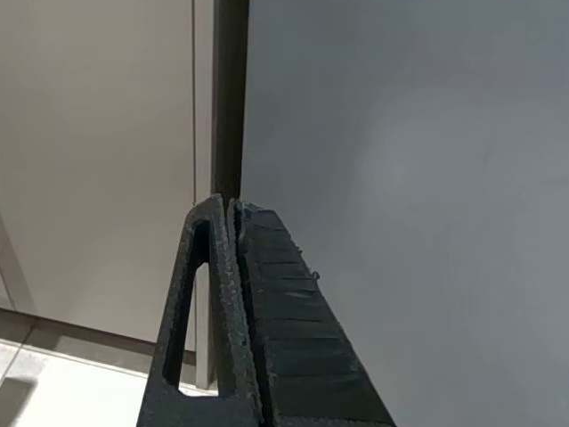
Prompt: Camera distance of pixel 551,109 (metres)?
Response: Looks like 0.449m.

Prompt: In the actual world, pixel 392,179 is how far from pixel 298,173 (metres)?
Response: Just about 0.080m.

Prompt: From where the camera sits, does pixel 392,179 lie nearer than pixel 491,394? True or false?
Response: true

Prompt: What's the z-distance of pixel 103,40 from the camera (metres)?
Response: 0.565m or so.

Prompt: How far from the camera would you say pixel 516,244 is (metres)?
Response: Roughly 0.537m.

